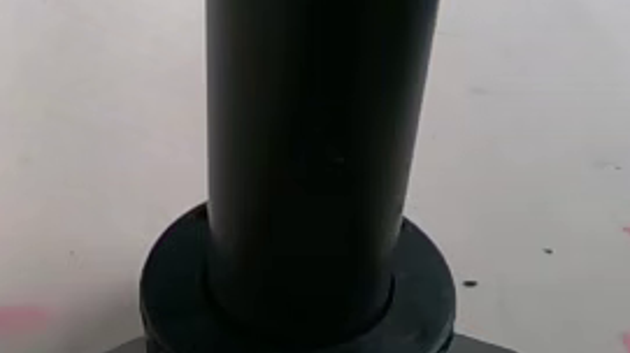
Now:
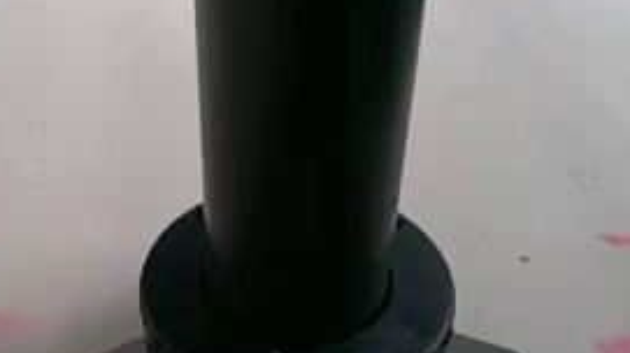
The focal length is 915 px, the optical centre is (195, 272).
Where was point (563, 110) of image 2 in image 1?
[584, 101]
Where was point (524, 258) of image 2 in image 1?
[547, 251]
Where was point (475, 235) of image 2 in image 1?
[497, 228]
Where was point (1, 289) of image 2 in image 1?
[22, 282]
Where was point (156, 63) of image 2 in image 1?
[174, 55]
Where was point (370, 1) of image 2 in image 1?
on the gripper
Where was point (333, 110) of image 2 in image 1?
on the gripper
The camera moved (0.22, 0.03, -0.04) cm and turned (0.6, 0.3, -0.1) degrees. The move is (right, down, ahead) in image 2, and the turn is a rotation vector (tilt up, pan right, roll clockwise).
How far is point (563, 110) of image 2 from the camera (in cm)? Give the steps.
Same point in image 1: (584, 101)
Lens distortion: small
Corrected for the turn = (584, 101) rotated by (-0.6, -0.3, 0.1) degrees = (578, 112)
Disparity in x = 578 - 563 = 15 px
Pixels from centre = 578 - 195 = 383 px
Depth = (focal length · move right - pixels from centre · move ahead) / disparity = (915 · 0.22 - 383 · (-0.04)) / 15 = (201.3 - (-15.32)) / 15 = 216.62 / 15 = 14.4 cm
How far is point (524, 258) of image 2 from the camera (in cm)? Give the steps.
Same point in image 1: (547, 251)
Lens distortion: small
Corrected for the turn = (547, 251) rotated by (-0.6, -0.3, 0.1) degrees = (541, 261)
Disparity in x = 541 - 524 = 17 px
Pixels from centre = 541 - 195 = 346 px
Depth = (focal length · move right - pixels from centre · move ahead) / disparity = (915 · 0.22 - 346 · (-0.04)) / 17 = (201.3 - (-13.84)) / 17 = 215.14 / 17 = 12.7 cm
